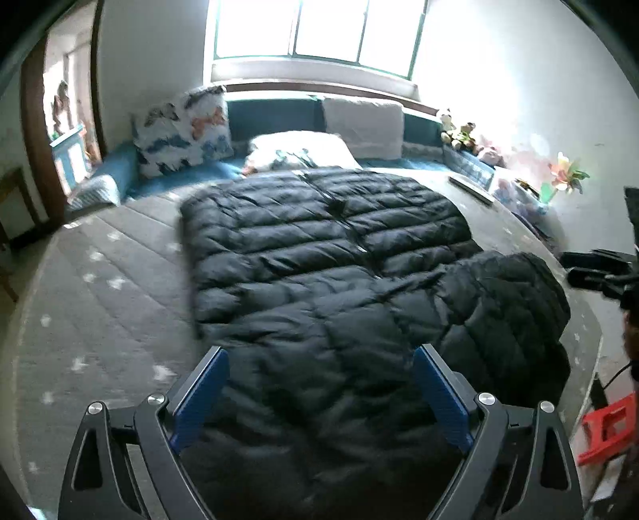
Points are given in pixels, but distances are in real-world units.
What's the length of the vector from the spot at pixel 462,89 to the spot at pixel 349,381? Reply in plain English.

The straight-line distance between the spot at pixel 462,89 and the spot at pixel 349,381 is 245.0 cm.

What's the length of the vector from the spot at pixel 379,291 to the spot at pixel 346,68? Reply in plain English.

The straight-line distance between the spot at pixel 379,291 and the spot at pixel 346,68 is 239.1 cm.

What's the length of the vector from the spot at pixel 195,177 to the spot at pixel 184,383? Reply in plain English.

The straight-line distance between the spot at pixel 195,177 and the spot at pixel 184,383 is 125.6 cm.

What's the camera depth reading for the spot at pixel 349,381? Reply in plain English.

The distance from the camera to the spot at pixel 349,381 comes out to 13.9 cm.

